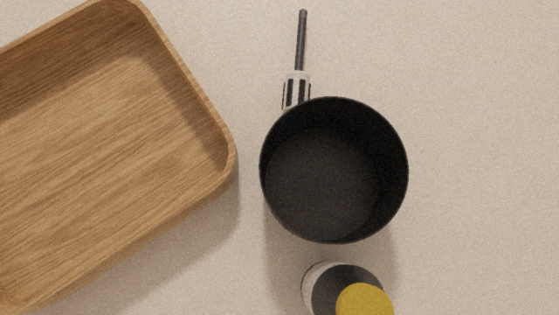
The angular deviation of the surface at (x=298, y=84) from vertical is 83°.
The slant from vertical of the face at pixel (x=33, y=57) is 0°.
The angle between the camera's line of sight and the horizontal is 77°.
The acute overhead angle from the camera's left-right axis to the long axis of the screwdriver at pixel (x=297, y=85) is 85°.
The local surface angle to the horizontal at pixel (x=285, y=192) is 0°.
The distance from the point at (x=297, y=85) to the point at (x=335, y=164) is 83 millimeters.
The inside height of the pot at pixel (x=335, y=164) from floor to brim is 75 millimeters.
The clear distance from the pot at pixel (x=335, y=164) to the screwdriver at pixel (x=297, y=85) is 9 millimeters.
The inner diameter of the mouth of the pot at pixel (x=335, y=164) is 113 millimeters.
